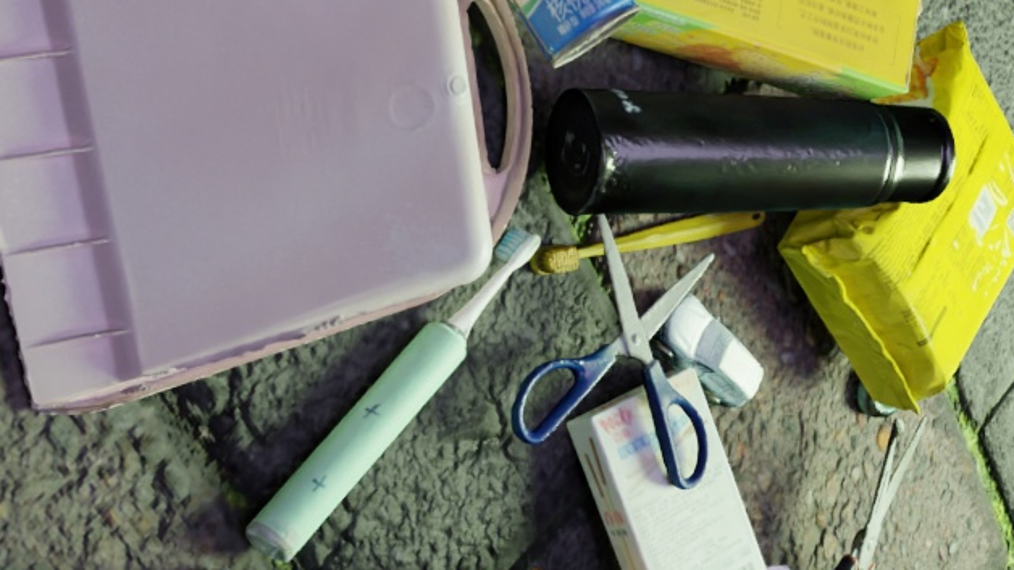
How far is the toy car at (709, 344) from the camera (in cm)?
90.2
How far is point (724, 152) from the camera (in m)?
0.821
